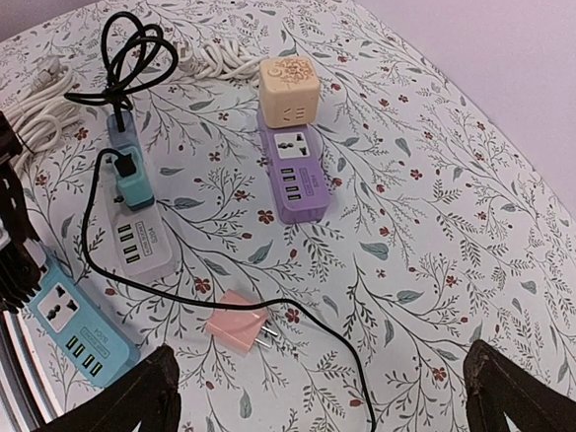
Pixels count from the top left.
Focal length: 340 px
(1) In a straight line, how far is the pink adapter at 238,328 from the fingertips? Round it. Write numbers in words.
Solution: Seven inches.
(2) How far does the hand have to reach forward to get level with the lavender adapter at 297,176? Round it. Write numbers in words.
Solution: Ten inches.
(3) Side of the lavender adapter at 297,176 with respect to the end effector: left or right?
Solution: Left.
